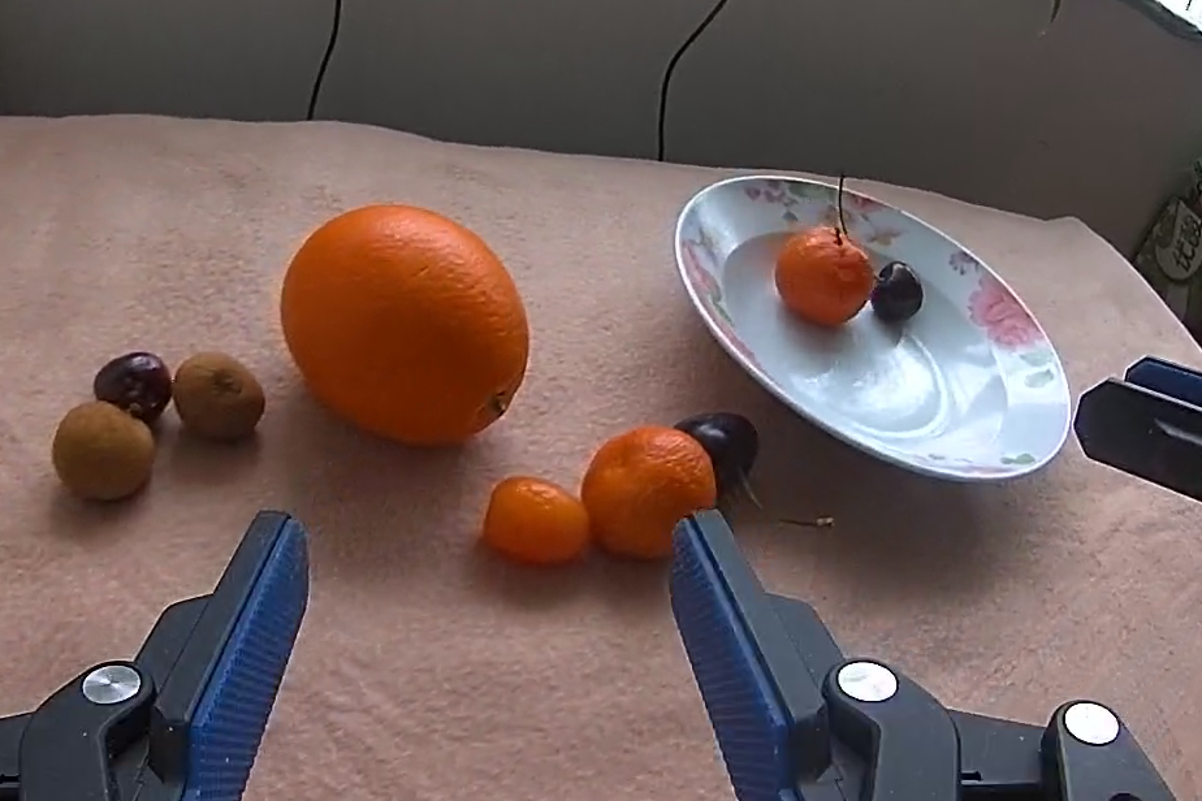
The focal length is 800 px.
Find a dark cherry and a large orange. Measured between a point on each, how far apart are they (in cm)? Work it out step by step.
Dark cherry: at (132, 381), depth ≈ 21.6 cm
Large orange: at (400, 311), depth ≈ 20.5 cm
Gap across the image ≈ 8.3 cm
Depth gap = 21.6 - 20.5 = 1.1 cm
Straight-line distance = √(gap across the image² + depth gap²) = √(8.3² + 1.1²) = 8.4 cm
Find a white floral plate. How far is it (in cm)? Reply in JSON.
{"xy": [948, 393], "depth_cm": 29.0}
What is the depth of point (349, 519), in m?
0.212
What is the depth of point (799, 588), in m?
0.213
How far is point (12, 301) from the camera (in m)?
0.249
